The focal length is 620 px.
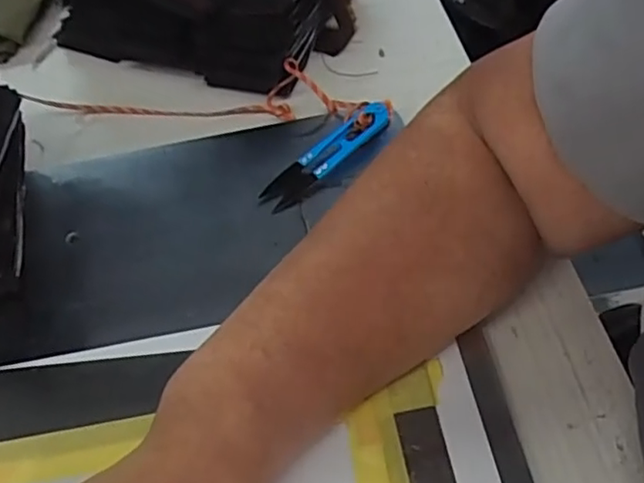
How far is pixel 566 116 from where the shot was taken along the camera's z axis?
25.8 cm

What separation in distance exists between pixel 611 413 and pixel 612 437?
12mm

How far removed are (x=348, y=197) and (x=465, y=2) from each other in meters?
0.451

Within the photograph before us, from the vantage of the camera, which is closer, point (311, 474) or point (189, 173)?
point (311, 474)

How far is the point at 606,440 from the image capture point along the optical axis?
0.289 metres

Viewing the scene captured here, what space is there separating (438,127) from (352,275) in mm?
89

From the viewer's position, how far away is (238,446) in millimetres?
250

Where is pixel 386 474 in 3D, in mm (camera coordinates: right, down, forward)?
(30, 107, 283)

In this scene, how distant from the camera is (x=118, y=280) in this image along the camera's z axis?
371 mm

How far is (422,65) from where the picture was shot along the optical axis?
48.4 cm

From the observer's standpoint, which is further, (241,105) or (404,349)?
(241,105)

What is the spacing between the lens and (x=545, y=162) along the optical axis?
282 millimetres

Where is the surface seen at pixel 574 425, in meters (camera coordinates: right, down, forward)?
(0.122, 0.089, 0.296)

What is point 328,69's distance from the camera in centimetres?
48.2

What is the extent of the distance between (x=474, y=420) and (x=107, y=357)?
196 millimetres

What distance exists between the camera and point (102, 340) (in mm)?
344

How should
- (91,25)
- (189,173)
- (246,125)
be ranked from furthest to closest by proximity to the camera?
(91,25) → (246,125) → (189,173)

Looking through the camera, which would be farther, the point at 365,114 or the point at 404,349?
the point at 365,114

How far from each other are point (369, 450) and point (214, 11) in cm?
31.7

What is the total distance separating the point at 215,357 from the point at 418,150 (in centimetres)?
13.8

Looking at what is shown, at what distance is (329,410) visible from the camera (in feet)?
0.876

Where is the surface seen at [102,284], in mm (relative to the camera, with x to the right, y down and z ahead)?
(-131, 26, 372)

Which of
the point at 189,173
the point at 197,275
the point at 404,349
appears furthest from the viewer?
the point at 189,173
